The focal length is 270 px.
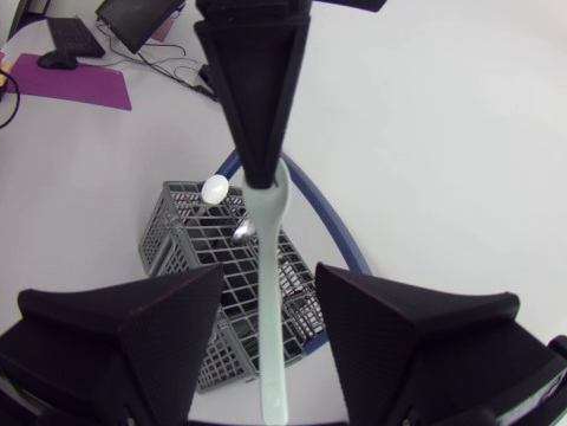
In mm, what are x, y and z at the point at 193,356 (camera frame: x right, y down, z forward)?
(-33, 54, 86)

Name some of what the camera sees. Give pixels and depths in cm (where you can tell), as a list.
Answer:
- metal spoon (245, 227)
- basket (189, 243): 23.4 cm

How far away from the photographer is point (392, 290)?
7.0cm

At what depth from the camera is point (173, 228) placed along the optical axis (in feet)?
0.82

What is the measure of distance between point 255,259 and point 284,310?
0.06 m

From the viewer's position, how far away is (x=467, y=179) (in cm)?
60.2

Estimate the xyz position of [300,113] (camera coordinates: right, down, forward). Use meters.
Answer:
(0.064, -0.362, 0.930)

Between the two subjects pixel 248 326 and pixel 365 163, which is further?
pixel 365 163

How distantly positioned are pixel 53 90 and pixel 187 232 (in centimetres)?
51.4

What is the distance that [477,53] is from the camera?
53.0 centimetres

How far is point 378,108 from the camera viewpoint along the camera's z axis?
752 mm

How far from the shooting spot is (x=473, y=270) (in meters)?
0.59

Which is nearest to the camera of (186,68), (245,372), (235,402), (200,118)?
(245,372)

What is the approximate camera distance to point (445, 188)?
2.107 ft

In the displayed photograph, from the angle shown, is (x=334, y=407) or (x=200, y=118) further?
(x=200, y=118)

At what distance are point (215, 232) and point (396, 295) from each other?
230 millimetres

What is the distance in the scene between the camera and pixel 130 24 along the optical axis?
64.5 cm

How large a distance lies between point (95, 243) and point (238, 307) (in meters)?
0.21
